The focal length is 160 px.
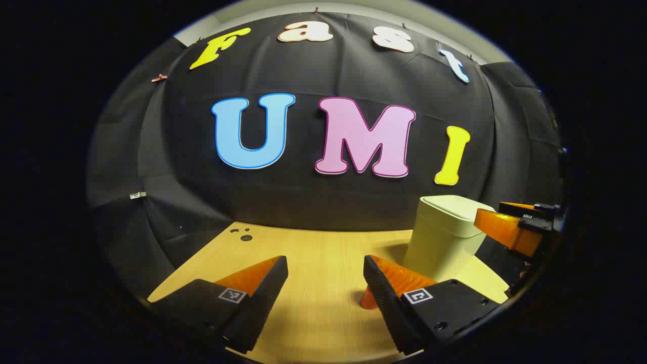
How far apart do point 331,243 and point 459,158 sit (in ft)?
2.230

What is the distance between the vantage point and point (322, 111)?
50.7 centimetres

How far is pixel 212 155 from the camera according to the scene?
20.76 inches

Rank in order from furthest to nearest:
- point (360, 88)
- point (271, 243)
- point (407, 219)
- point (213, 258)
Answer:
point (407, 219) > point (271, 243) > point (360, 88) > point (213, 258)

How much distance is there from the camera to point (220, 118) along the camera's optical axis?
1.570ft

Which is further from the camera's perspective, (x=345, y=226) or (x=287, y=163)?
(x=345, y=226)

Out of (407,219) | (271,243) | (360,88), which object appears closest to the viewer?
(360,88)

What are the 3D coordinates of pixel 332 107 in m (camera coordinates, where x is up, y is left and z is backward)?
(0.310, -0.030, -0.499)

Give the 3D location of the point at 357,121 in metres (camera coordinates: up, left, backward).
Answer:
(0.261, -0.115, -0.515)

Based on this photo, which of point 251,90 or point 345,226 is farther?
point 345,226

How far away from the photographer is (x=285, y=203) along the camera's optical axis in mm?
626

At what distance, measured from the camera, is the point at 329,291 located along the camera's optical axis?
1.166 feet

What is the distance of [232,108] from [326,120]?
36.3 cm

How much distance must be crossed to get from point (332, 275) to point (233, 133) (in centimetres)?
64.9

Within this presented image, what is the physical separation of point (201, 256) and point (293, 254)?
34.8 cm

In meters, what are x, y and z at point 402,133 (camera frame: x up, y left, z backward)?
(0.223, -0.288, -0.519)

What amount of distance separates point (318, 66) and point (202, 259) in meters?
0.885

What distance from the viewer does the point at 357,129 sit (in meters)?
0.525

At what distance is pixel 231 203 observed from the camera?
2.027 ft

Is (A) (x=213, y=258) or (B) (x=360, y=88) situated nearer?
(A) (x=213, y=258)

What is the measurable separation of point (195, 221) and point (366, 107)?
3.018 ft

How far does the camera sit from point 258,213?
64.3 cm

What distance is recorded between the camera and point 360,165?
1.861ft
